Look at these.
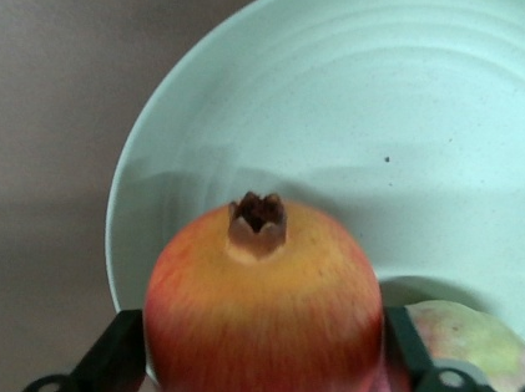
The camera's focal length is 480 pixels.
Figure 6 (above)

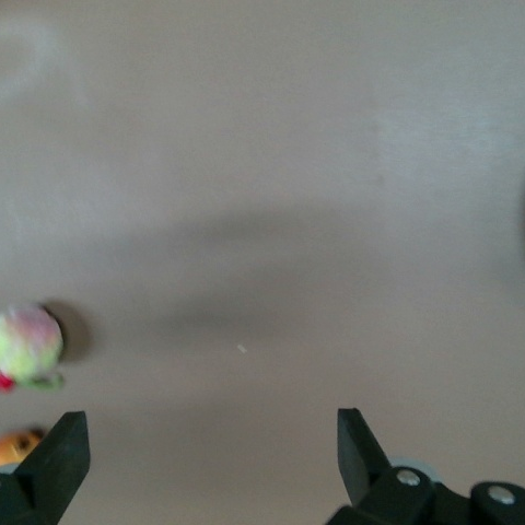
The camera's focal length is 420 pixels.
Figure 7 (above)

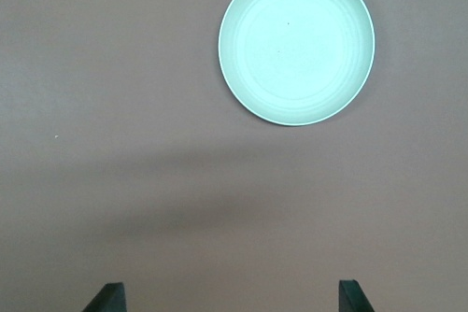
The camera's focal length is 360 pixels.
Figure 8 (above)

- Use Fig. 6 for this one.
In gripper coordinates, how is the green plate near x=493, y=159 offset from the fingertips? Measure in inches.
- right: 3.4in, up: 2.1in, forward: 1.0in
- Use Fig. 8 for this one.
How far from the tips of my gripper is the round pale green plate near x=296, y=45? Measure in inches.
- 17.2in
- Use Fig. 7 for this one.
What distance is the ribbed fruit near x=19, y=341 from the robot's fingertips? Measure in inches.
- 13.7in
